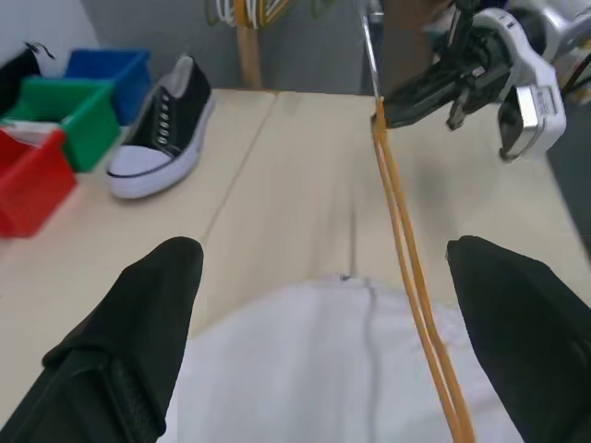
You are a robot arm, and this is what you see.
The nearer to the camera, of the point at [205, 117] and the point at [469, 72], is the point at [469, 72].
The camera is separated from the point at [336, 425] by 24 cm.
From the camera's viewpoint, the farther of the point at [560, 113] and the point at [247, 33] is the point at [247, 33].
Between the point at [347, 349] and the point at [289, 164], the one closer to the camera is the point at [347, 349].
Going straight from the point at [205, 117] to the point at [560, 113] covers 45 cm.
